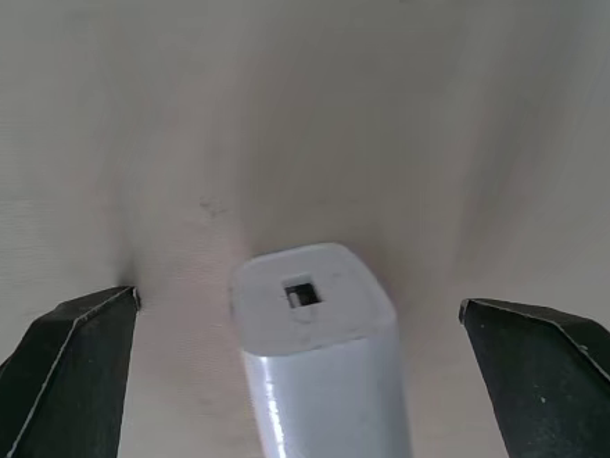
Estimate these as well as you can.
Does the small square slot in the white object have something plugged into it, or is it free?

Free, nothing plugged in

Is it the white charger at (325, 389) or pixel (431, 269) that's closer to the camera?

The white charger at (325, 389)

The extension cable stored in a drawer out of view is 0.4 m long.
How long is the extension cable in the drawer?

The extension cable is 0.4 m long.

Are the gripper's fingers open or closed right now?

Open

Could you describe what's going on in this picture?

A glossy white object with rounded corners sits near the bottom centre against a plain, pale greyish-beige surface. Dark gripper fingers show at the lower left and lower right, and soft shadows fall across the background.

